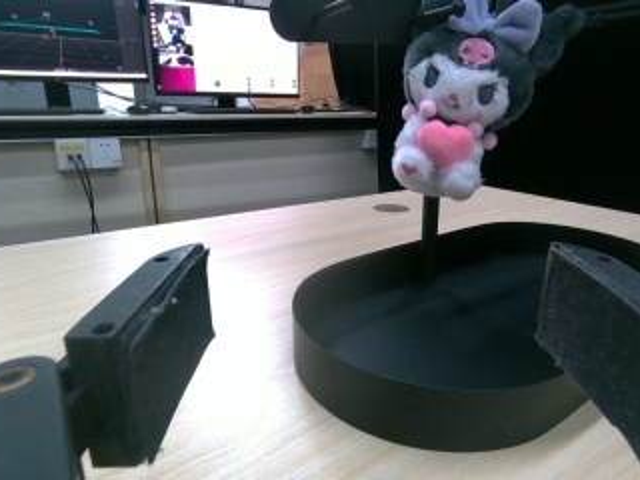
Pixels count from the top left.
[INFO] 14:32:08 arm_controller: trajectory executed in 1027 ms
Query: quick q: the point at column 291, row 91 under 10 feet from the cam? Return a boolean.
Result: true
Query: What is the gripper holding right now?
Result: Nothing, its jaws are empty.
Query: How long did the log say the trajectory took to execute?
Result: The log says the trajectory took 1027 ms to execute.
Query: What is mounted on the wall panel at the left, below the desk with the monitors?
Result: It is a pair of white electrical sockets with cables plugged in.
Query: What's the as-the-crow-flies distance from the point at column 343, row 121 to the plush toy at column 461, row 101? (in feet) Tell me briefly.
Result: Around 4.5 feet, point to point.
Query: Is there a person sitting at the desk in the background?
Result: No, nobody is there.
